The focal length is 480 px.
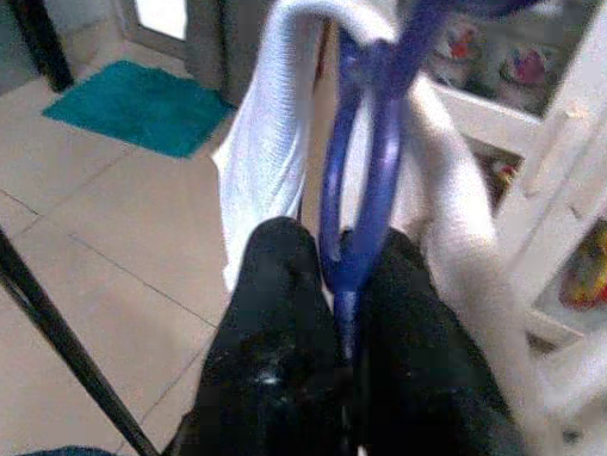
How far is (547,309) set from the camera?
0.85 metres

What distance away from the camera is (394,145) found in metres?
0.07

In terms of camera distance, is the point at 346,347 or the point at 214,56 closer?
the point at 346,347

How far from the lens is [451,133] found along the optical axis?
0.09 m

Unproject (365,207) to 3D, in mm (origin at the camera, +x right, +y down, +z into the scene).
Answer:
(9, -3, 72)

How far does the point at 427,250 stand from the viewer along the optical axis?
100 millimetres

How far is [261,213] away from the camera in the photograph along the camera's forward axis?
13.8cm

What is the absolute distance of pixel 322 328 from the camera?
0.07 metres

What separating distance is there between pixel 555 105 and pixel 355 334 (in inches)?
24.24

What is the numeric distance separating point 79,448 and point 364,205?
902mm

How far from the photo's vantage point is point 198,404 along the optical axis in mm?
64

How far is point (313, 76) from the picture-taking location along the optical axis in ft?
0.36

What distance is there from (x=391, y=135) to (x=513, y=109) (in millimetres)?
639

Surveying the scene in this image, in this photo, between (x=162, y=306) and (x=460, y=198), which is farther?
(x=162, y=306)

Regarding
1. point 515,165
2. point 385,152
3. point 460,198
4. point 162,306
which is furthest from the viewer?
point 162,306

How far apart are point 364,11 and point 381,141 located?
0.99 inches

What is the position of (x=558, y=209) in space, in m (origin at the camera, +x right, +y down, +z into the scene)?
(0.359, -0.026, 0.669)
